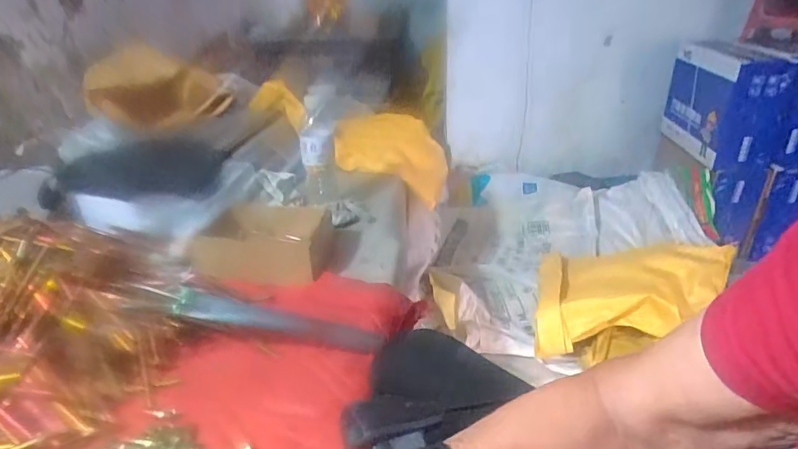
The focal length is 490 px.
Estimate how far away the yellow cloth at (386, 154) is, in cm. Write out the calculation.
Endpoints: (336, 127), (447, 176)
True size ≈ 33.2 cm
Size in the image = sqrt((447 - 336)^2 + (176 - 127)^2) = 121 px
Distance = focal length * true size / size in the image = 490 * 33.2 / 121 = 134.4 cm
